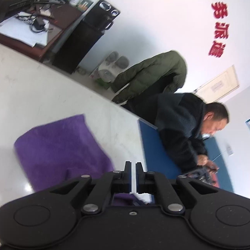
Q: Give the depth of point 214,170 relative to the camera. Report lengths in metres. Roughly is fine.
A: 0.88 m
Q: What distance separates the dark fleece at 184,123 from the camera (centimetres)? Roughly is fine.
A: 73 cm
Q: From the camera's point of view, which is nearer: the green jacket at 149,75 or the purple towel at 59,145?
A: the purple towel
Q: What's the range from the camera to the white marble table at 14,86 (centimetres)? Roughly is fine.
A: 30 cm
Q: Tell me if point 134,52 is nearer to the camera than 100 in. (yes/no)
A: yes
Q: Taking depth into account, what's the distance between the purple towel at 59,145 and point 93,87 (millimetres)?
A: 1746 mm
